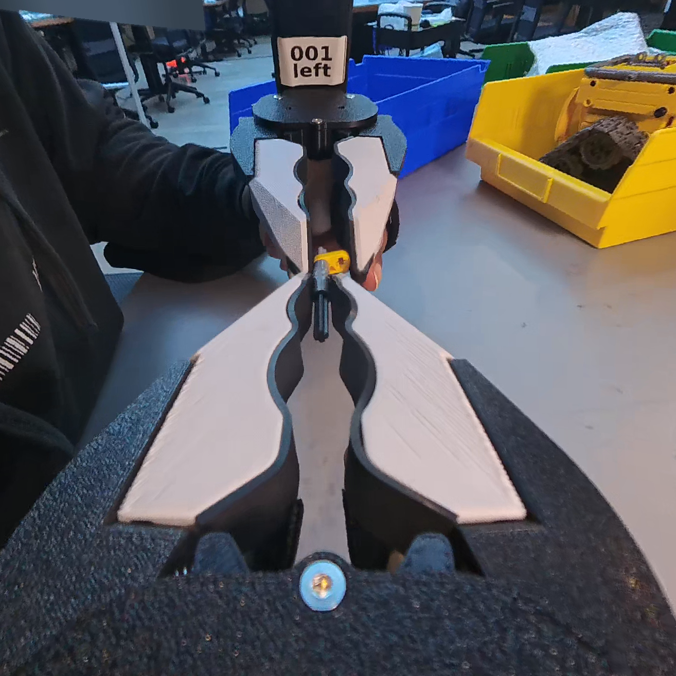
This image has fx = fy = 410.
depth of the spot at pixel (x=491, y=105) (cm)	44.7
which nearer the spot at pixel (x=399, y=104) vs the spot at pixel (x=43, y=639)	spot at pixel (x=43, y=639)
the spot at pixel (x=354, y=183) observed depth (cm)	18.4
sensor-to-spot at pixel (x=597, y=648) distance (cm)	4.9
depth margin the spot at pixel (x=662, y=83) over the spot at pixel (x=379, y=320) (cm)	24.1
